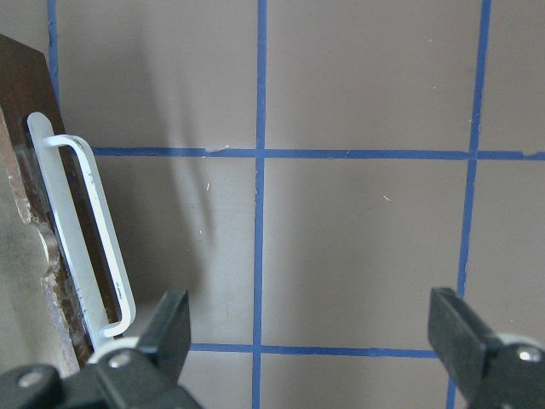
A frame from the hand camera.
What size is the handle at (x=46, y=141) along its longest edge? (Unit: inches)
About 6.5 inches, I think.
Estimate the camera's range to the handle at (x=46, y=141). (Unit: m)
It's roughly 0.304 metres from the lens.
